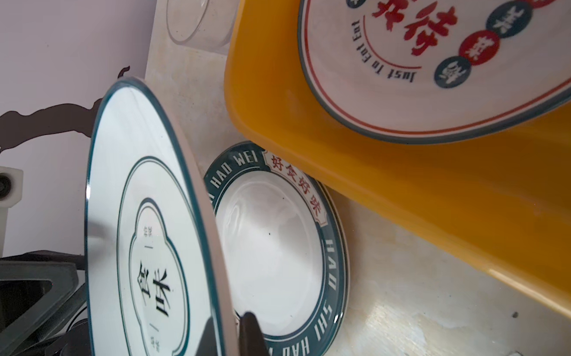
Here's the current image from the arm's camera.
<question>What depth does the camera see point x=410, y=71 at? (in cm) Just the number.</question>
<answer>20.8</answer>
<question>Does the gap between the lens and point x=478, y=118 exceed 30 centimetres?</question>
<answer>no</answer>
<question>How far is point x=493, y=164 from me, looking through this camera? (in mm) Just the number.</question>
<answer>190</answer>
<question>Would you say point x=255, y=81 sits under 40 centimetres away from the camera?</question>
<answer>yes</answer>
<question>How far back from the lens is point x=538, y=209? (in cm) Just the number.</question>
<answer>17.7</answer>
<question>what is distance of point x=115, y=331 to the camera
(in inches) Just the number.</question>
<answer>6.9</answer>
